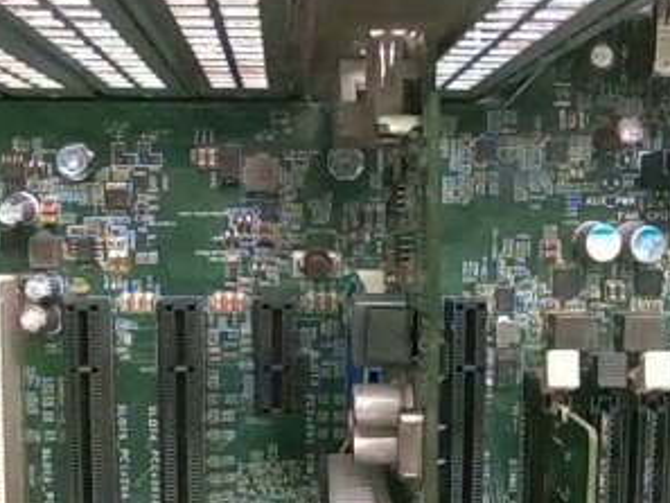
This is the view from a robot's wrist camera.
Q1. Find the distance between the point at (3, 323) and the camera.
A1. 18.2 centimetres

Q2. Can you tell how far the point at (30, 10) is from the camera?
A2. 11.3 centimetres

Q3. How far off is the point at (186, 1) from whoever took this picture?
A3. 10.9 centimetres

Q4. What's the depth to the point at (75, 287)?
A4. 19.3 centimetres

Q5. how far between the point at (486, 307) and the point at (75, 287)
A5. 8.9 centimetres

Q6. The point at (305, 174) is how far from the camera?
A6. 19.6 centimetres

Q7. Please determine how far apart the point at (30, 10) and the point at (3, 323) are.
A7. 8.8 centimetres

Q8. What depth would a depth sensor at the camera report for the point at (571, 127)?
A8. 19.9 centimetres

